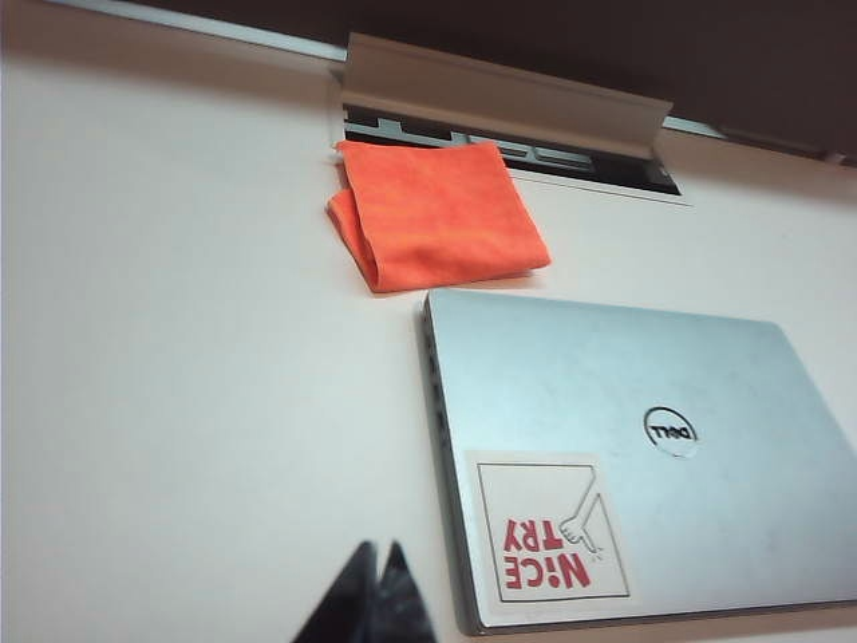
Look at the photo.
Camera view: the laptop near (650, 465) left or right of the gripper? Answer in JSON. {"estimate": "right"}
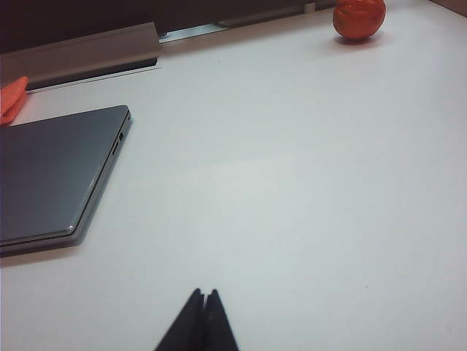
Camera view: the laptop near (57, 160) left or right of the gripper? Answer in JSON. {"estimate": "left"}
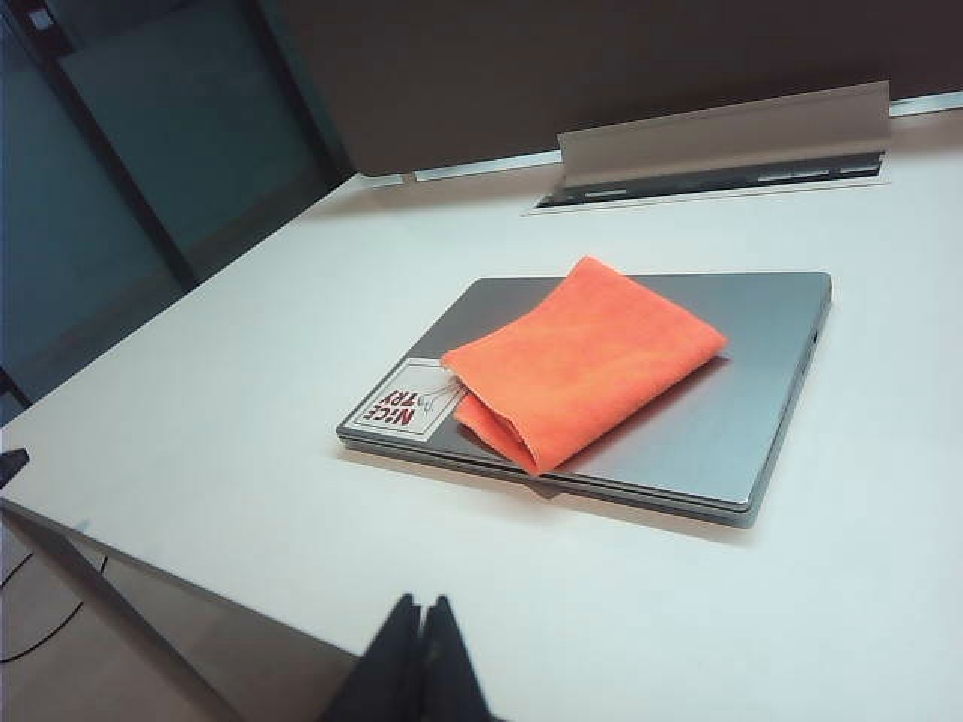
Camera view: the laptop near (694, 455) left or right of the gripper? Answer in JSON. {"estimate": "right"}
